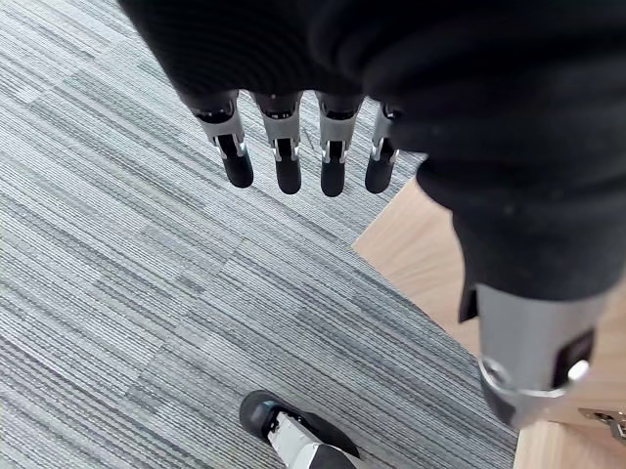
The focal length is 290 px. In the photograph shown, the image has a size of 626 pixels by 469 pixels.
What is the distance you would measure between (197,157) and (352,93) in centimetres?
58.1

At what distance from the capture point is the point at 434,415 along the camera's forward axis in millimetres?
495

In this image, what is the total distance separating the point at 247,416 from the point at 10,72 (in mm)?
785

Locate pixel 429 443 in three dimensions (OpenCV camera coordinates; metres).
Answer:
(0.173, 0.322, 0.478)

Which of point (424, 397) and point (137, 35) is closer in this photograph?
point (424, 397)

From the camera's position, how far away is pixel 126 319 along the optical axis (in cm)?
45.2

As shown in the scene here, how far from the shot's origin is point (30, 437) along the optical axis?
0.376 metres

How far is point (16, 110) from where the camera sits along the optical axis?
0.541m

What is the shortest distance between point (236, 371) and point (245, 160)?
39.6 centimetres

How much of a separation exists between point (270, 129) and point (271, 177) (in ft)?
1.498

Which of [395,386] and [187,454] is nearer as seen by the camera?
[187,454]

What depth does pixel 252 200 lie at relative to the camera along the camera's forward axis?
1.879 ft

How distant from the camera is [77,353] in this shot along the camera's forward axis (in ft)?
1.390

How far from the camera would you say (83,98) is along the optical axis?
1.906 feet

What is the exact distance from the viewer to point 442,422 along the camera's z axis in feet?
1.620

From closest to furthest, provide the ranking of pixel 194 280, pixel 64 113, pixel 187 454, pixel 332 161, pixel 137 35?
pixel 332 161, pixel 187 454, pixel 194 280, pixel 64 113, pixel 137 35

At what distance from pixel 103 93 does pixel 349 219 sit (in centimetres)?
55.4

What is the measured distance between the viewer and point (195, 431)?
0.418 metres

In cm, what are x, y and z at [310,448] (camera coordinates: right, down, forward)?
(-1.3, 22.5, 32.5)

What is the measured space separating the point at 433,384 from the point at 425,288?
7.46 inches

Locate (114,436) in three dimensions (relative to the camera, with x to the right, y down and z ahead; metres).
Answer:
(-0.279, 0.260, 0.398)

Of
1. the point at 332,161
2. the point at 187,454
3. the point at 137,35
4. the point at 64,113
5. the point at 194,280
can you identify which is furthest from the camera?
the point at 137,35
